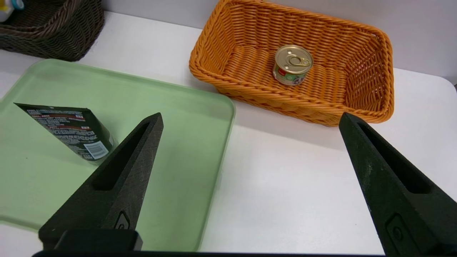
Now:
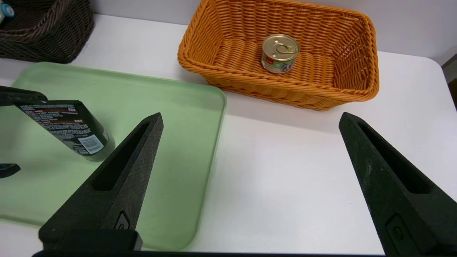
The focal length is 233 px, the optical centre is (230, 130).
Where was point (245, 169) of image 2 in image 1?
[250, 183]
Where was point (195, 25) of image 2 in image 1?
[209, 32]
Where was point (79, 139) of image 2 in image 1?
[84, 145]
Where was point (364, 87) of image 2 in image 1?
[378, 108]
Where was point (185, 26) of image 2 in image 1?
[197, 30]
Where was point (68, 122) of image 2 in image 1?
[75, 128]
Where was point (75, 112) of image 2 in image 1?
[83, 119]
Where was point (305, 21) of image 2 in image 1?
[320, 33]
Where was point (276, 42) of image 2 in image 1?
[289, 53]
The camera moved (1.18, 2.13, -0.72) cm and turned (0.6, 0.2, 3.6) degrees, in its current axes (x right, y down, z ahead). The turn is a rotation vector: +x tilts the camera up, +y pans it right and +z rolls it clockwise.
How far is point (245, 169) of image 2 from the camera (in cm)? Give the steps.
Match in image 1: (250, 183)
Lens distortion: small
Corrected for the turn = (250, 183) rotated by (-0.6, -0.2, -3.6) degrees = (253, 184)
Disparity in y = 184 − 169 = 15 px
Pixels from centre = 184 − 130 = 54 px
Depth = (focal length × move down − pixels from centre × move ahead) ÷ disparity = (233 × 2.13 − 54 × (-0.72)) ÷ 15 = (496.29 − (-38.88)) ÷ 15 = 535.17 ÷ 15 = 35.7 cm
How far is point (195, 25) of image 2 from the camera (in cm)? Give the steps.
Match in image 1: (209, 32)
Lens distortion: small
Corrected for the turn = (209, 32) rotated by (-0.6, -0.2, -3.6) degrees = (202, 36)
Disparity in y = 36 − 25 = 11 px
Pixels from centre = 36 − 130 = -94 px
Depth = (focal length × move down − pixels from centre × move ahead) ÷ disparity = (233 × 2.13 − (-94) × (-0.72)) ÷ 11 = (496.29 − 67.68) ÷ 11 = 428.61 ÷ 11 = 39.0 cm
